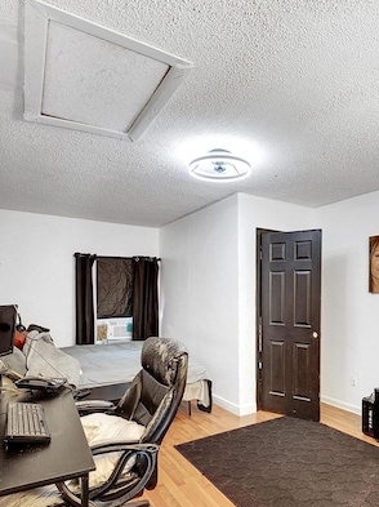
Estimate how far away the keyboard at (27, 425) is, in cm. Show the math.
Endpoints: (5, 432), (49, 432)
True span ≈ 18.6 cm
Span in pixels = 49 - 5 = 44 px
Focal length ≈ 340 px
Distance = focal length × true span / span in pixels = 340 × 18.6 / 44 = 143.7 cm
